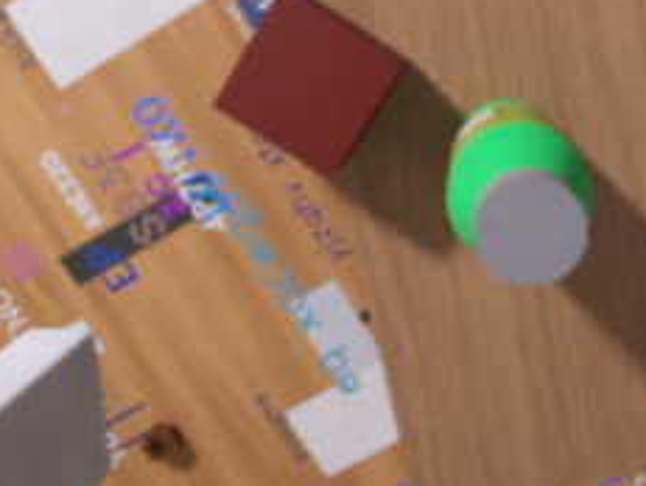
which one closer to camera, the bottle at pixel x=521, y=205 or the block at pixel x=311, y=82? the bottle
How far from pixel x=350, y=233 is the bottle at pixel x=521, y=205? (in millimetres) 152 millimetres
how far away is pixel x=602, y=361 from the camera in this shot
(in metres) 0.333 metres
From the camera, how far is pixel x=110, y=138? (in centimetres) 34.8 centimetres
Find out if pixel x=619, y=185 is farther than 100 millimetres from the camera yep
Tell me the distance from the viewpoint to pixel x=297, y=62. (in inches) 10.8 inches
